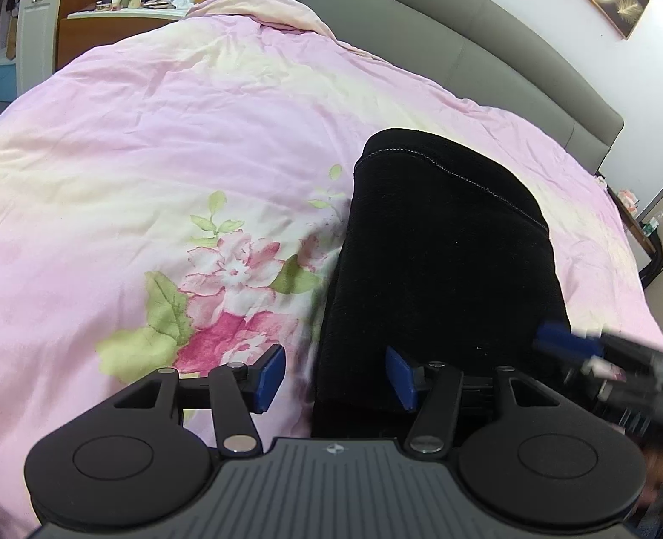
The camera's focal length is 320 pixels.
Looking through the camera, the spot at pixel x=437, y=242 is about 206 mm away.
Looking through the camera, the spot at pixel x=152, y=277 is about 186 mm away.
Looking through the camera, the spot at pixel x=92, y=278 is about 159 mm away.
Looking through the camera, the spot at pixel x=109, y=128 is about 254 mm away.
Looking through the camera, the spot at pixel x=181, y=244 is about 216 mm away.
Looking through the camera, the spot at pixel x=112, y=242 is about 185 mm away.
